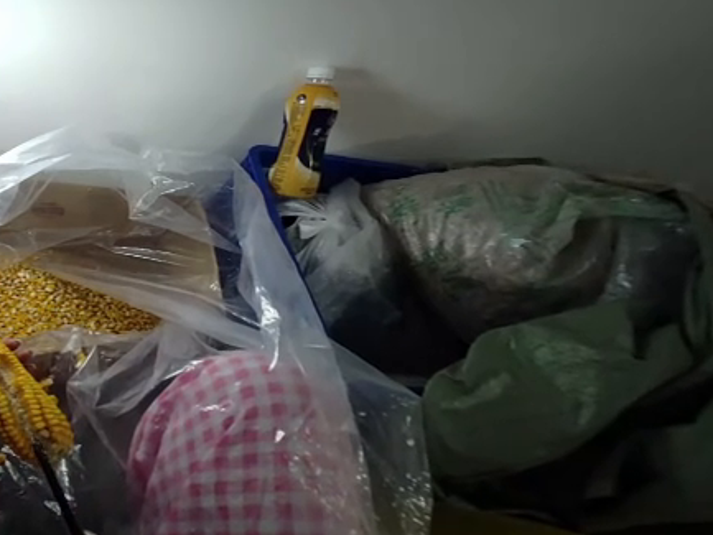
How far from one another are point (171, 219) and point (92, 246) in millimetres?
168

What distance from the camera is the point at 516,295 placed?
27.18 inches

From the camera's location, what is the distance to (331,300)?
27.17 inches

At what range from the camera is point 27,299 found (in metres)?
0.669

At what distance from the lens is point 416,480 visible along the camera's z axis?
0.368 metres

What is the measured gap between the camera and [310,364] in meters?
0.382

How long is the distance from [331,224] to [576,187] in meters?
0.262

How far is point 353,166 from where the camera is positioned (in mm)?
883

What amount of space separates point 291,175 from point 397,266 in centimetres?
20.3

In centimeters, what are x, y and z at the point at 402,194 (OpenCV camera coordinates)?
(5.9, -13.2, 78.7)

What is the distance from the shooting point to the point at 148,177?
61.5 cm

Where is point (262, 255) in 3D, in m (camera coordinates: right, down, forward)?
(-0.074, -0.011, 0.465)

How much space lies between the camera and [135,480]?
0.394 meters

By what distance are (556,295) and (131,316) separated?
0.525 m

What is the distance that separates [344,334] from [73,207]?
455mm

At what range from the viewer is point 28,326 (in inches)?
25.73

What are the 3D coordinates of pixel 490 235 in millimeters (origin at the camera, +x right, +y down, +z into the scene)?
(133, -51, 694)
